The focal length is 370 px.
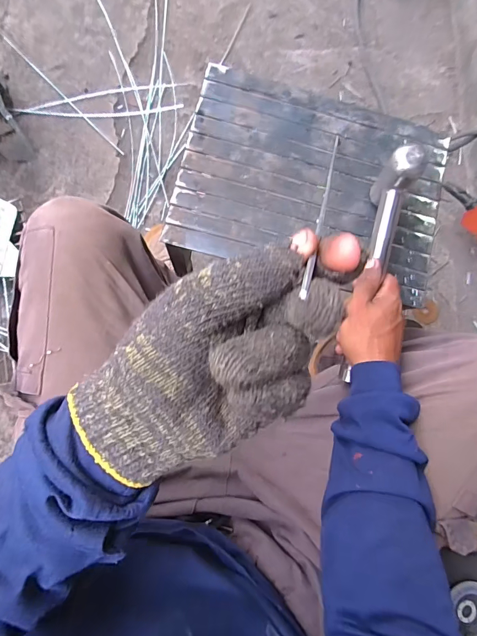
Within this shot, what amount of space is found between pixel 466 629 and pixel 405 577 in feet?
1.192

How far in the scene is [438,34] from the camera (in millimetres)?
987

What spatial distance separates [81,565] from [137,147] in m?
0.879

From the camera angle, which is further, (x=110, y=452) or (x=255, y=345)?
(x=110, y=452)

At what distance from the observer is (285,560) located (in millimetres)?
370

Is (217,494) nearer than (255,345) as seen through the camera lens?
No

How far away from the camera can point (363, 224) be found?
1.618ft

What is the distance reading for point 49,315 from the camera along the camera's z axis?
0.337 meters

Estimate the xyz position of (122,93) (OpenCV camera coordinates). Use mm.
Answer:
(-281, -544, 890)

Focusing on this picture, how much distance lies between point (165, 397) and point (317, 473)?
29.0 cm

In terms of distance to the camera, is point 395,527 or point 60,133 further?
point 60,133

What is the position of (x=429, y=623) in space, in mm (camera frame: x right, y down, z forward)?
(143, 228, 275)

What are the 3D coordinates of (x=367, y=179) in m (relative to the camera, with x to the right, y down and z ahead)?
(0.171, -0.185, 0.490)

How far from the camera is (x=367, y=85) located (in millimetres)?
936

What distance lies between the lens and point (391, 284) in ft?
1.339

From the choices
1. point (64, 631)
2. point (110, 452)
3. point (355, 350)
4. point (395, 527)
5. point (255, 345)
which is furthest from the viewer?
point (355, 350)

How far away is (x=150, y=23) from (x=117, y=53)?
4.66 inches

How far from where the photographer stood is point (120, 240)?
1.223 ft

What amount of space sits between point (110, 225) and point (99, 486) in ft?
0.848

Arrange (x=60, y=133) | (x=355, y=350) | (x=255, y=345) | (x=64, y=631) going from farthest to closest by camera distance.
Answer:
(x=60, y=133), (x=355, y=350), (x=64, y=631), (x=255, y=345)

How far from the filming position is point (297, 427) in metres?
0.428

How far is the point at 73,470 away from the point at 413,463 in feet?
0.960

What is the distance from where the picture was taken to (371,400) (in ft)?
1.126
